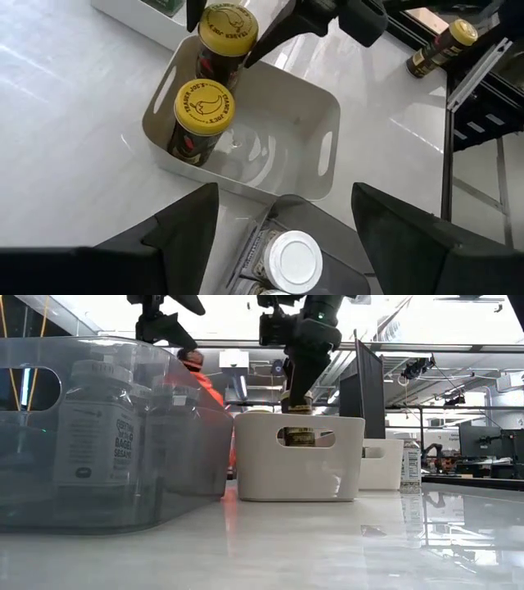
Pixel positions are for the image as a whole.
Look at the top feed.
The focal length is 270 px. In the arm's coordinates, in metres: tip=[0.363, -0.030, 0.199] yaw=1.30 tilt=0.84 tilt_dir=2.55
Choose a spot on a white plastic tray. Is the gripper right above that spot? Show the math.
White plastic tray: at (303, 123)
Where the gripper would land: (210, 243)
Error right in the picture: about 0.110 m
Error up in the picture: about 0.159 m
Picture right, in the arm's axes = (cos(yaw), sin(yaw)) = (cos(1.30), sin(1.30)) = (0.267, 0.964)
Picture up, in the arm's axes = (-sin(yaw), cos(yaw)) = (-0.964, 0.267)
Move = error right * picture right + error up * picture up = 0.110 * (0.267, 0.964) + 0.159 * (-0.964, 0.267) = (-0.124, 0.148) m
New position = tip + move = (0.363, -0.030) + (-0.124, 0.148) = (0.239, 0.118) m
Length of the move = sqrt((-0.124)^2 + 0.148^2) = 0.193 m
Lined up (within 0.02 m)? 0.193 >= 0.02, so no
